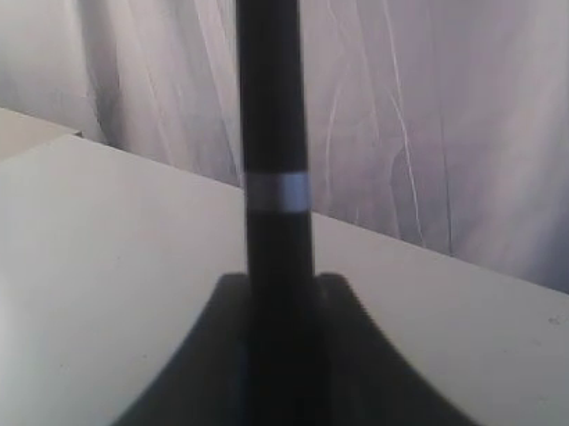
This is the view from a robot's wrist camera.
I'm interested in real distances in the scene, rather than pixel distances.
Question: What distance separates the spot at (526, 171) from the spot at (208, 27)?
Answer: around 52.9 centimetres

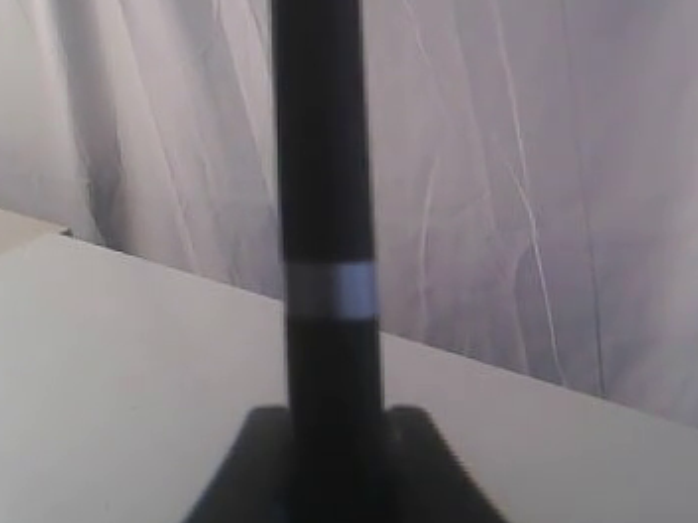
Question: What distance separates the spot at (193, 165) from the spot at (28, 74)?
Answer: around 39.6 centimetres

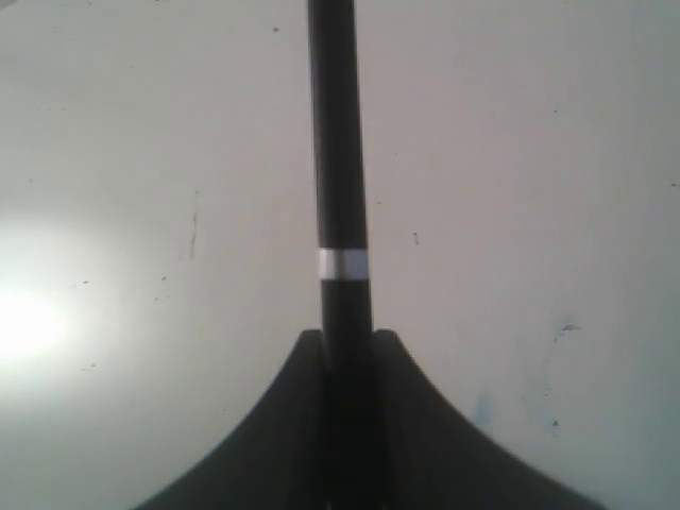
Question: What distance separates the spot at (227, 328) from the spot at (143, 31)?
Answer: around 24.5 centimetres

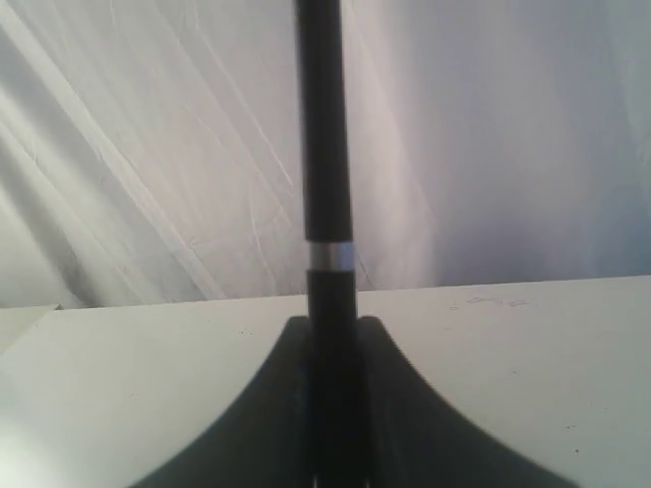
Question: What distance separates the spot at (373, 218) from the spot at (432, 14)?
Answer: around 30.1 centimetres

